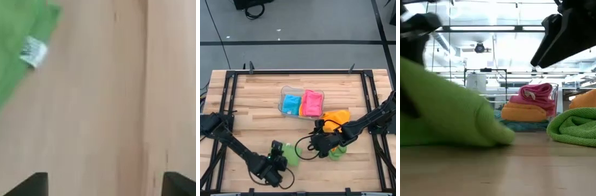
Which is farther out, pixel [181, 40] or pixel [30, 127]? Pixel [181, 40].
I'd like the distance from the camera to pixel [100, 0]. 29.9 centimetres.
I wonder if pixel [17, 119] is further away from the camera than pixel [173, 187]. Yes.
